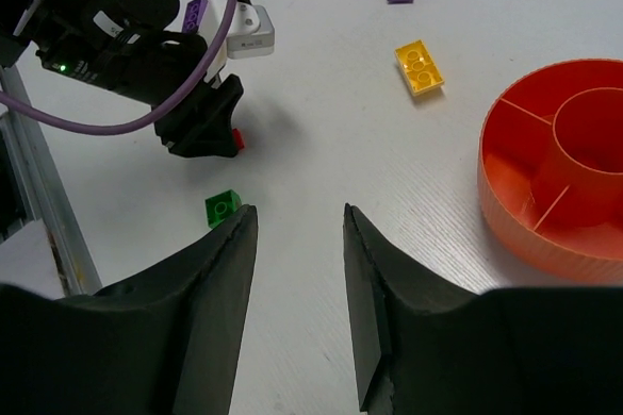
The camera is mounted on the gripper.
### With columns numbered from the left edge, is the column shift that would bring the yellow lego at (422,77) to the centre positive or negative?
Negative.

### Which side of the green lego at (222,205), right or left in the camera view, faces away from the yellow lego at (422,77)?
Left.

### If the items were numbered upward starting from the bottom of the picture, which of the yellow lego at (422,77) or the green lego at (222,205) gets the smaller number?
The green lego.

